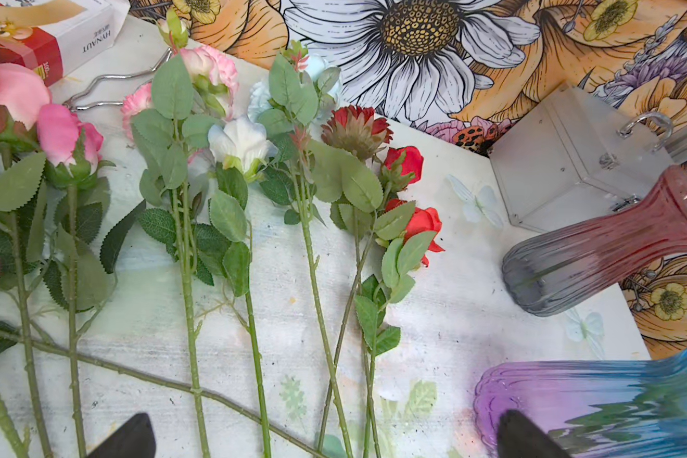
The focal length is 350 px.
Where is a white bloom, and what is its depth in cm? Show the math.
Position in the image: (242, 147)
Edge pixels: (222, 165), (255, 123)
Size in pixels = sqrt((255 - 222)**2 + (165 - 123)**2) = 53 px
Real size ~ 5.1 cm
Depth = focal length * real size / size in pixels = 350 * 5.1 / 53 = 33.7 cm
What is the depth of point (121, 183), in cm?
33.0
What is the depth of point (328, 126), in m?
0.452
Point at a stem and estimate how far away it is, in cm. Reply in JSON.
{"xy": [72, 188], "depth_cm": 28.6}
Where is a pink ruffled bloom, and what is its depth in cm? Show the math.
Position in the image: (6, 84)
Edge pixels: (1, 104), (23, 66)
Size in pixels = sqrt((23 - 1)**2 + (104 - 66)**2) = 44 px
Real size ~ 3.2 cm
Depth = focal length * real size / size in pixels = 350 * 3.2 / 44 = 25.5 cm
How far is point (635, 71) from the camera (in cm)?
54.1
